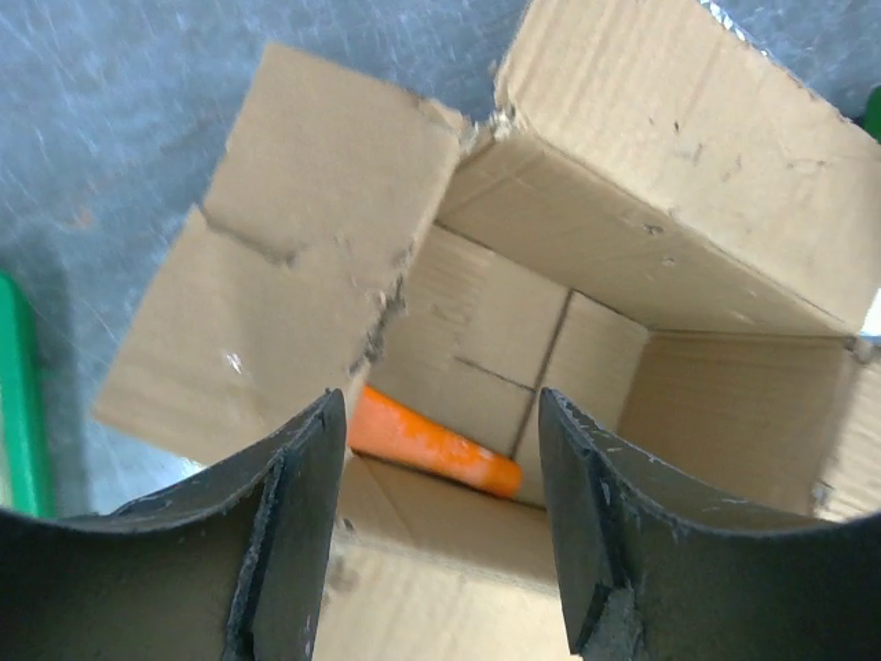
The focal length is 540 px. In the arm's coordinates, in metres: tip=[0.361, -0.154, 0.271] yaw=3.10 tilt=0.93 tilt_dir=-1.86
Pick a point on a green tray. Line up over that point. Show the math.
Green tray: pixel (25, 471)
Going straight down, the gripper lands at: (385, 383)
Error right in the picture ~ -0.172 m
Error up in the picture ~ -0.050 m
Picture right, in the arm's axes = (cos(yaw), sin(yaw)) = (cos(3.10), sin(3.10)) = (-0.999, 0.042)
Picture up, in the arm's axes = (-sin(yaw), cos(yaw)) = (-0.042, -0.999)
Move = error right * picture right + error up * picture up = -0.172 * (-0.999, 0.042) + (-0.050) * (-0.042, -0.999) = (0.174, 0.043) m
Goal = tip + move = (0.361, -0.154) + (0.174, 0.043) = (0.535, -0.111) m
Distance to move = sqrt(0.174**2 + 0.043**2) = 0.179 m
Lined up before the move (within 0.02 m)? 0.179 >= 0.02, so no
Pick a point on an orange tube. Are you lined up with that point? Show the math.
Orange tube: pixel (387, 430)
Going straight down, the gripper lands at: (385, 383)
Error right in the picture ~ 0.034 m
Error up in the picture ~ -0.045 m
Picture right, in the arm's axes = (cos(yaw), sin(yaw)) = (cos(3.10), sin(3.10)) = (-0.999, 0.042)
Picture up, in the arm's axes = (-sin(yaw), cos(yaw)) = (-0.042, -0.999)
Move = error right * picture right + error up * picture up = 0.034 * (-0.999, 0.042) + (-0.045) * (-0.042, -0.999) = (-0.032, 0.046) m
Goal = tip + move = (0.361, -0.154) + (-0.032, 0.046) = (0.329, -0.108) m
Distance to move = sqrt((-0.032)**2 + 0.046**2) = 0.056 m
Lined up (within 0.02 m)? 0.056 >= 0.02, so no
